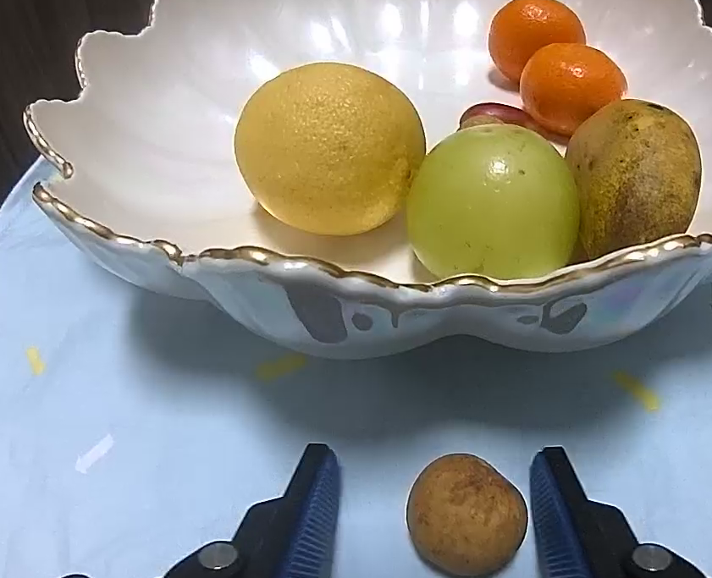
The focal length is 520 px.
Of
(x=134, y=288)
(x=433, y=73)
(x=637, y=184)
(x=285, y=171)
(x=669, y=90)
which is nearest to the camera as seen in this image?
(x=637, y=184)

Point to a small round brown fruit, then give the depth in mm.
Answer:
(467, 514), 94 mm

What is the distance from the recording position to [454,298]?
8.1 cm

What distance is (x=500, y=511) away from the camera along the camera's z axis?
0.309 feet

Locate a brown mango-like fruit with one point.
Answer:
(635, 174)

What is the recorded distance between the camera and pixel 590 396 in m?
0.13

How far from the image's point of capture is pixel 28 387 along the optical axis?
147 mm

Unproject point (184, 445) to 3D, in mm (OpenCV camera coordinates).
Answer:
(-47, 41, 131)

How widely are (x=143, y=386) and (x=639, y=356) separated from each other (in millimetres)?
146

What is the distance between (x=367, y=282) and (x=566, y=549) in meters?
0.06

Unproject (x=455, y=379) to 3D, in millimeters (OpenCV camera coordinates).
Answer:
(26, 24, 137)

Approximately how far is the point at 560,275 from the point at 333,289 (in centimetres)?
3.5

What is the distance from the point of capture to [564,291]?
7.6 centimetres

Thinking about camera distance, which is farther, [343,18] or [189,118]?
[343,18]

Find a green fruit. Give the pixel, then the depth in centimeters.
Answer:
[490, 202], 12.1 centimeters

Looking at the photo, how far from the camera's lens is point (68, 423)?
5.40 inches

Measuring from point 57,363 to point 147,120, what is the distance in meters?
0.10

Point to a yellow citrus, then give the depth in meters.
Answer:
(328,147), 0.133 meters

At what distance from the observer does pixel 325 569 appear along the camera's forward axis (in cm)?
10.7

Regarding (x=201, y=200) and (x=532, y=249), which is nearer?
(x=532, y=249)

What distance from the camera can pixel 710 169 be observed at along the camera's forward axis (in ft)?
0.51
